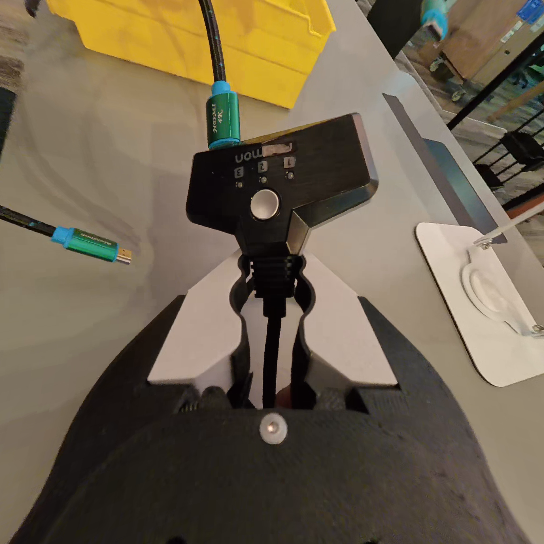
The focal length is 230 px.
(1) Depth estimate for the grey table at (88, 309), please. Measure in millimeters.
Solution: 166 mm
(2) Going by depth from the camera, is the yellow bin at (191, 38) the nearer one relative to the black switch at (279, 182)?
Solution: No
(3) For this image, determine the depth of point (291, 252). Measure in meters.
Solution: 0.111 m
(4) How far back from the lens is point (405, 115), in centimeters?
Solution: 50.0 cm
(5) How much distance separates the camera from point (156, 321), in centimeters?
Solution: 8.1 cm
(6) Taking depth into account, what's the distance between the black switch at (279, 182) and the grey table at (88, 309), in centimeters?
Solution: 16.5 cm
